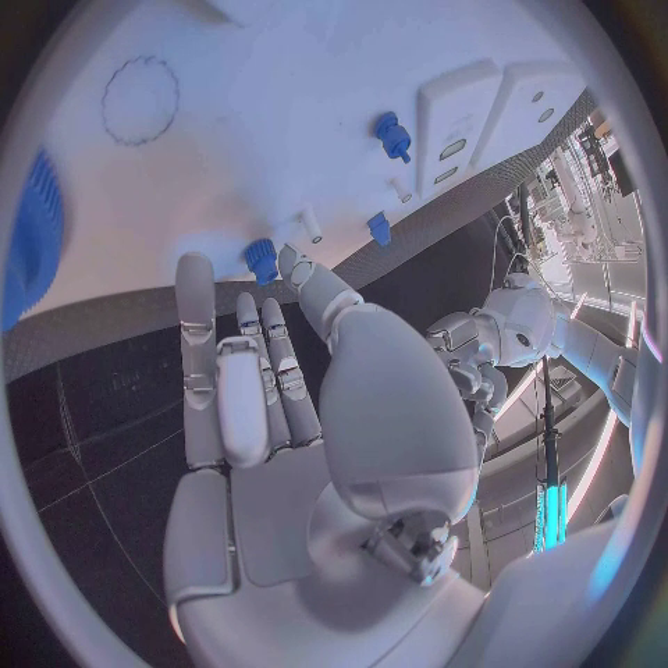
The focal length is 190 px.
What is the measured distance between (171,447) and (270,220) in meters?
0.65

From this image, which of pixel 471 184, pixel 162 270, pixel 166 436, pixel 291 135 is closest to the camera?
pixel 291 135

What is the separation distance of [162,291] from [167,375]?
0.57 meters

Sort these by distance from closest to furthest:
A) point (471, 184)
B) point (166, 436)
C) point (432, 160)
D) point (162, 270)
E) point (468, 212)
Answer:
point (162, 270), point (432, 160), point (471, 184), point (468, 212), point (166, 436)

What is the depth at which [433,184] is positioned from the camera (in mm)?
138

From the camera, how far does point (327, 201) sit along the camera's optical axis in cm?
11.7

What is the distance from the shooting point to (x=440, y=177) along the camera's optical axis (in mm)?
128

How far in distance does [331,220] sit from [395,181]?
58 mm

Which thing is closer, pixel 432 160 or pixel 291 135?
pixel 291 135

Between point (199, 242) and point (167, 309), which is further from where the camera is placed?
point (167, 309)

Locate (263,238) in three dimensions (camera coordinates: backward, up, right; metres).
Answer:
(-0.119, 0.052, -0.044)

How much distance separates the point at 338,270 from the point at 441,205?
0.611ft

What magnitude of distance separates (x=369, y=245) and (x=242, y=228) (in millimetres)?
200

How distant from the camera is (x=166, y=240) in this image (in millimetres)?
67

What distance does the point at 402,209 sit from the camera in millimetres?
187

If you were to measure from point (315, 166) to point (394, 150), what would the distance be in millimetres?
41

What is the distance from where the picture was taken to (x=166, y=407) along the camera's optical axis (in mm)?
449

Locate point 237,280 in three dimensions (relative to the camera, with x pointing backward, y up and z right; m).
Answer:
(-0.150, 0.037, -0.079)

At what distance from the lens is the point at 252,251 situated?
0.12 meters

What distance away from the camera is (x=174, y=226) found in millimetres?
64

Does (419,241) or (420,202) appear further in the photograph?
(419,241)

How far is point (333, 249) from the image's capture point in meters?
0.21

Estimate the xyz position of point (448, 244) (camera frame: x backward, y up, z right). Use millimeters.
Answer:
(-589, 268, 454)
